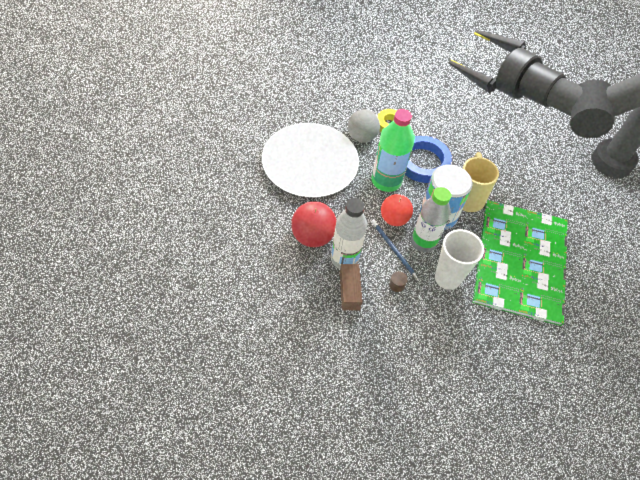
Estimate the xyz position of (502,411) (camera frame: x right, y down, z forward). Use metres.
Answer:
(0.291, 0.273, 0.955)

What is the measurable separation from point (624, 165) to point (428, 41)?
53.8 cm

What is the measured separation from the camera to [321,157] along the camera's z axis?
1218 millimetres

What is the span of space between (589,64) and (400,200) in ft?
2.310

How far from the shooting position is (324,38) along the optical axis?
1.431 m

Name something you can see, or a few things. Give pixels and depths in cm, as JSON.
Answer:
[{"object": "plate", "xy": [310, 160], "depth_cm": 121.2}, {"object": "mug", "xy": [480, 174], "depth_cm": 117.0}]

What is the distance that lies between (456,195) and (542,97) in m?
0.219

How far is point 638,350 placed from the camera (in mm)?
1032

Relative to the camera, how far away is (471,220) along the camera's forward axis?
1161 millimetres

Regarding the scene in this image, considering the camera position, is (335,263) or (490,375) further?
(335,263)

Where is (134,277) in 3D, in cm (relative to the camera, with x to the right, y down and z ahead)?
(-32.3, 6.5, 104.2)

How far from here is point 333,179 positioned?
1184 mm

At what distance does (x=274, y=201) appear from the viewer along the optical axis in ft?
3.785

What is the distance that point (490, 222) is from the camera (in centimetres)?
114.8

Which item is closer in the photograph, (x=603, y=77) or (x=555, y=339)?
(x=555, y=339)

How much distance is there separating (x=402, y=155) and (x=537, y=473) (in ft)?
1.876

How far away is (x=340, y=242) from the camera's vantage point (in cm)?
101.5

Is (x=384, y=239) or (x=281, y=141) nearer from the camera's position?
(x=384, y=239)
